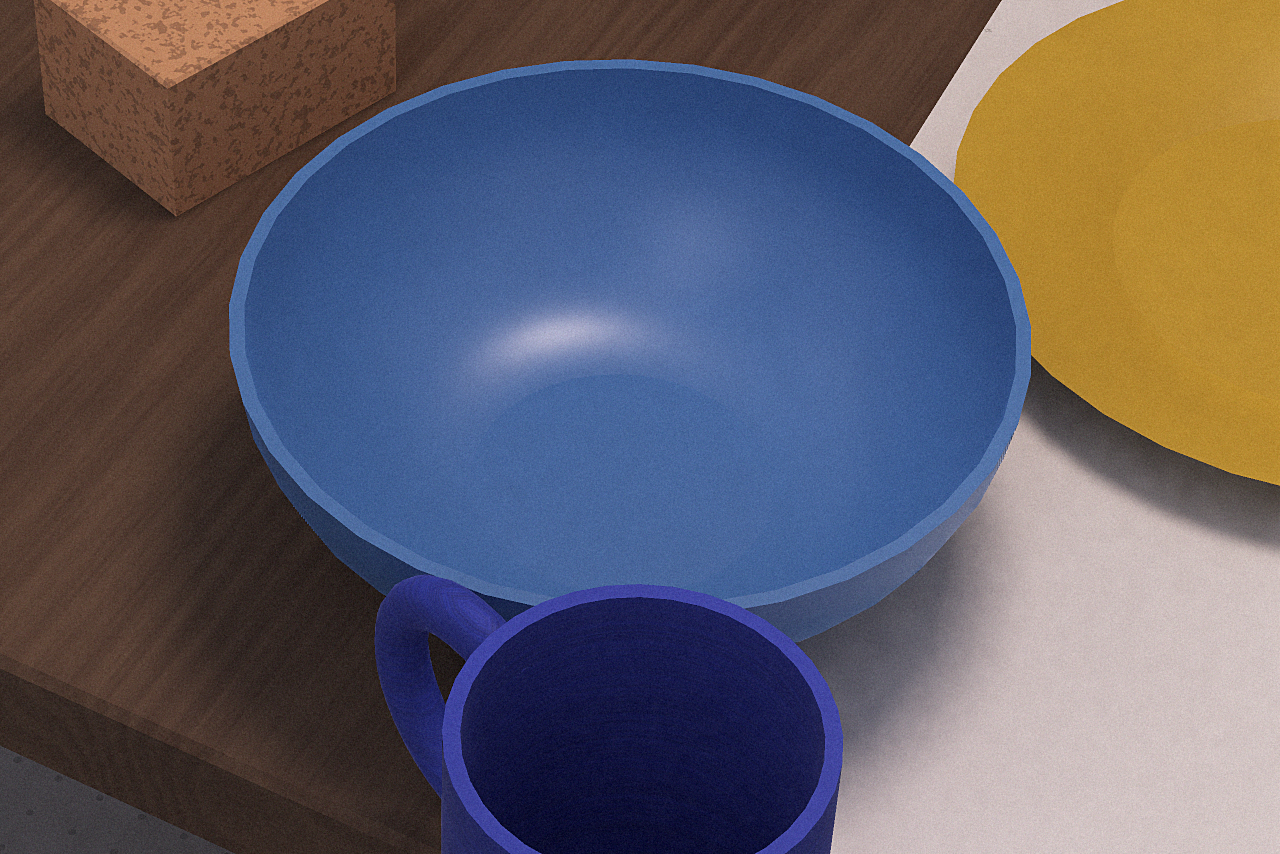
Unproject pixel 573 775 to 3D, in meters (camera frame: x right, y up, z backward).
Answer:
(-0.012, -0.063, -0.627)

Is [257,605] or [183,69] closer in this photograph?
[257,605]

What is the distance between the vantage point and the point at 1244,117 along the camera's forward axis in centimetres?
80.6

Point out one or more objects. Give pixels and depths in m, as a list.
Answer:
- mug (613, 723): 0.619 m

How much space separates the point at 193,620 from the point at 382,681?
7.0 cm

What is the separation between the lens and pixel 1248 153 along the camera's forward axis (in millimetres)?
798

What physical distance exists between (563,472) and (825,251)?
0.248 ft

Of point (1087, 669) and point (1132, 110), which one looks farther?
point (1132, 110)

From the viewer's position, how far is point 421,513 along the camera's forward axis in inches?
27.79

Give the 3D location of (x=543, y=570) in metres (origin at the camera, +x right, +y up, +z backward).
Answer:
(-0.019, -0.029, -0.698)

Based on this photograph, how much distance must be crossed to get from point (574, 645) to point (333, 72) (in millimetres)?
227

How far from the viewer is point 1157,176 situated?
79.1 cm

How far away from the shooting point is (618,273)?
74.9 cm

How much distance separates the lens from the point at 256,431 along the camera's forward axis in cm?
65.9

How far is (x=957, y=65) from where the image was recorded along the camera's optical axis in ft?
2.700

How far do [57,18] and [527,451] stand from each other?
15.0cm

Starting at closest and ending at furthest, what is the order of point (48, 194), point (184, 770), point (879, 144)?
point (184, 770) → point (879, 144) → point (48, 194)

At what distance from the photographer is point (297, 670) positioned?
0.683 meters
